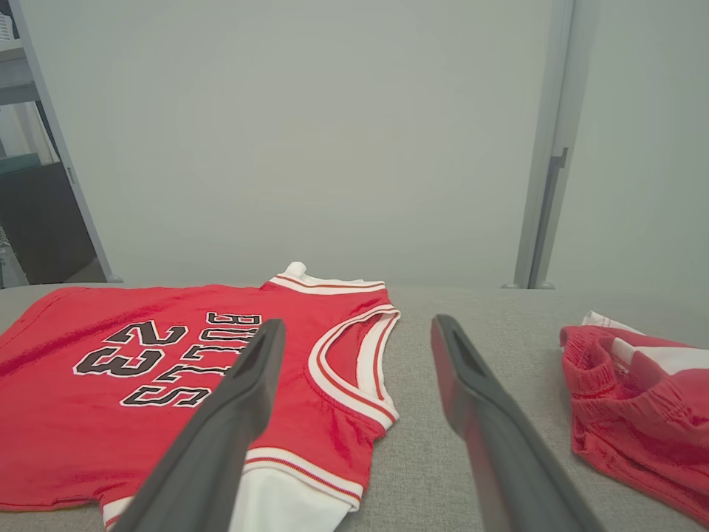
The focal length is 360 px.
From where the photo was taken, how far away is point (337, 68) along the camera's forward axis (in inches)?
24.34

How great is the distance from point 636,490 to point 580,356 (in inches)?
3.47

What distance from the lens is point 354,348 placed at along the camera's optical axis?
328mm

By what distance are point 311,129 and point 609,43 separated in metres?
0.495

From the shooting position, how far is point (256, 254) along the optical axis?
787 millimetres

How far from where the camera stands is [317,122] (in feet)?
2.162

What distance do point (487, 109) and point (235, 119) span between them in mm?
446

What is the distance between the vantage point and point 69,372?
1.054 ft

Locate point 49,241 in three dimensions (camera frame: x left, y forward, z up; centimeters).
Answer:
(101.0, 117.8, 8.0)

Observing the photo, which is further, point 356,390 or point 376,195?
point 376,195

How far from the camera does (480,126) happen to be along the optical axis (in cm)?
62.6

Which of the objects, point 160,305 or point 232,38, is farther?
point 232,38

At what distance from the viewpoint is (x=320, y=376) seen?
0.291 m

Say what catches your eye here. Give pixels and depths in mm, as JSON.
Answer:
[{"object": "wall", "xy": [323, 147], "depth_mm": 677}]

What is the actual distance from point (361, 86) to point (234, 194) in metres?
0.322

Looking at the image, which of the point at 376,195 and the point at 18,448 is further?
the point at 376,195

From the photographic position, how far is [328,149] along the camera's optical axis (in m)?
0.677

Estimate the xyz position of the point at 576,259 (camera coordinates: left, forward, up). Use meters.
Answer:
(-0.419, 0.687, 0.012)
